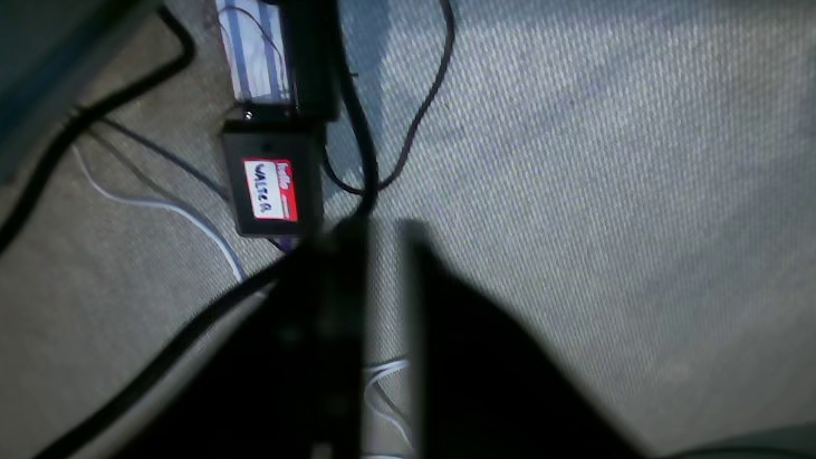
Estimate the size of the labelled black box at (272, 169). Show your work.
Actual span ~ 13.4 cm
Endpoints: (270, 121), (275, 236)
Span in the image = sqrt((275 - 270)**2 + (236 - 121)**2) = 115 px
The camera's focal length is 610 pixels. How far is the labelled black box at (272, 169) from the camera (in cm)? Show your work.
Distance from the camera = focal length * actual span / span in the image = 610 * 13.4 / 115 = 71.1 cm
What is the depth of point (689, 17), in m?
0.696
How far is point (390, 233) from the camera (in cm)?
90.2
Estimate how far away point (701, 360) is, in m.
1.081
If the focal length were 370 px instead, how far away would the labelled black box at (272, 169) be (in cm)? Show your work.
Distance from the camera = focal length * actual span / span in the image = 370 * 13.4 / 115 = 43.1 cm
